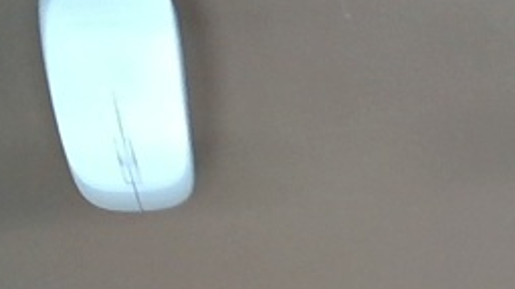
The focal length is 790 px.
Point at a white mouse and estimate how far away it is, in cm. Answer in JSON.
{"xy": [112, 35], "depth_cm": 33.7}
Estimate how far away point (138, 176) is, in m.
0.366
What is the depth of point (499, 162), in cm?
38.4
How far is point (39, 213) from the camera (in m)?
0.386
